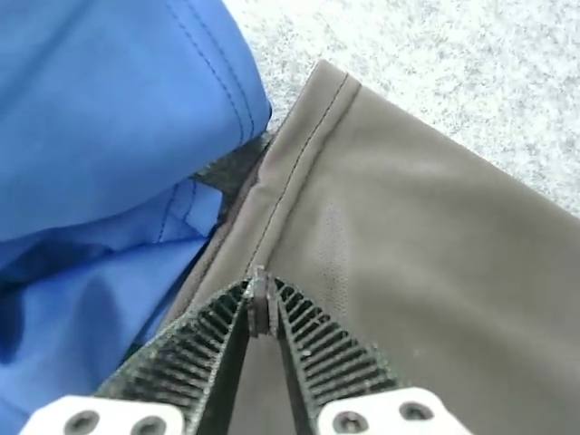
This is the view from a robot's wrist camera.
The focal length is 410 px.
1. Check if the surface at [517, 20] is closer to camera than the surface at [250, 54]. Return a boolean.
False
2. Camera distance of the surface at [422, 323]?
Looks like 0.147 m.
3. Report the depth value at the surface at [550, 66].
Approximately 0.177 m.
